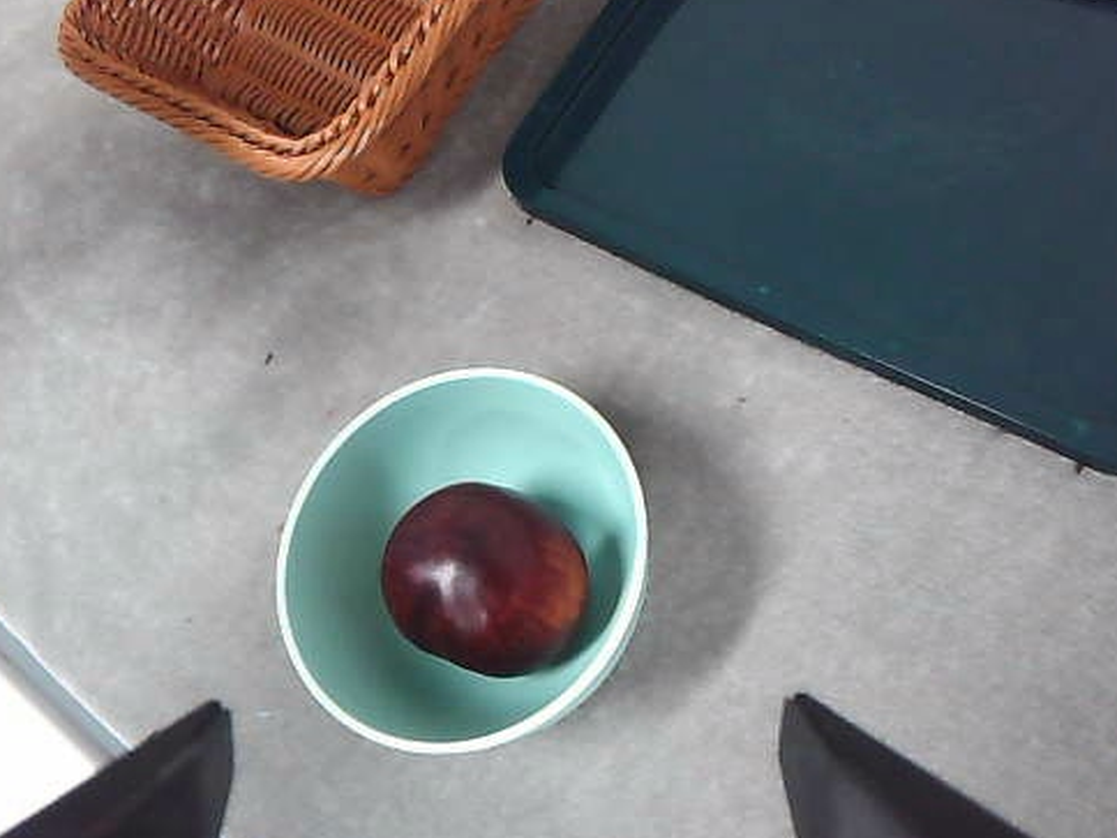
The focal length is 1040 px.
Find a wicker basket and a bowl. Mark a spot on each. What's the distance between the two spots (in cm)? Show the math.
Wicker basket: pixel (291, 49), depth ≈ 48.5 cm
Bowl: pixel (345, 536), depth ≈ 36.0 cm
Difference in the image plane ≈ 22.4 cm
Depth difference = 48.5 - 36.0 = 12.5 cm
Total distance = √(difference in the image plane² + depth difference²) = √(22.4² + 12.5²) = 25.7 cm
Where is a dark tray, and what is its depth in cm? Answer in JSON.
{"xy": [903, 162], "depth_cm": 36.3}
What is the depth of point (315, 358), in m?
0.43
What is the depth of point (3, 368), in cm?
48.9
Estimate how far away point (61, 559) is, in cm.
43.5
